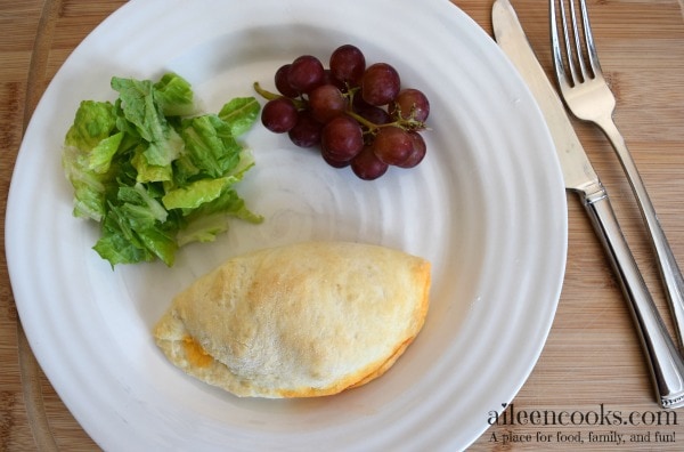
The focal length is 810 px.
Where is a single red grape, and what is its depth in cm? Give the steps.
Position in the image: (341, 138)
Edges: (331, 159), (352, 119)
Size in the image = sqrt((352 - 331)**2 + (159 - 119)**2) = 45 px
Real size ~ 2.2 cm
Distance from the camera = focal length * real size / size in the image = 810 * 2.2 / 45 = 39.6 cm
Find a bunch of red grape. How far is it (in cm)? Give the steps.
Position in the image: (348, 111)
Edges: (254, 83), (423, 140)
Size in the image = sqrt((423 - 254)**2 + (140 - 83)**2) = 178 px
Real size ~ 8.6 cm
Distance from the camera = focal length * real size / size in the image = 810 * 8.6 / 178 = 39.1 cm
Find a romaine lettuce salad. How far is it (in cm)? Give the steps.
Position in the image: (157, 169)
Edges: (75, 201), (258, 114)
Size in the image = sqrt((258 - 75)**2 + (201 - 114)**2) = 203 px
Real size ~ 9.8 cm
Distance from the camera = focal length * real size / size in the image = 810 * 9.8 / 203 = 39.1 cm
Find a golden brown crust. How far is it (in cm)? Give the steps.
Position in the image: (298, 320)
Edges: (159, 342), (428, 297)
Size in the image = sqrt((428 - 159)**2 + (342 - 297)**2) = 273 px
Real size ~ 12.8 cm
Distance from the camera = focal length * real size / size in the image = 810 * 12.8 / 273 = 38.0 cm
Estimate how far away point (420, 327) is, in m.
0.39
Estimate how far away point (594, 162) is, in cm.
41.5
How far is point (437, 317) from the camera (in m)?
0.40
